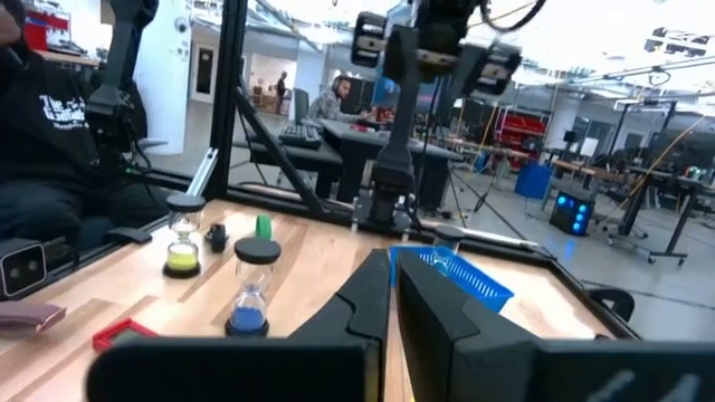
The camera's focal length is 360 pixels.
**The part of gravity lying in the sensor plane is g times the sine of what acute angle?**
roughly 73 deg

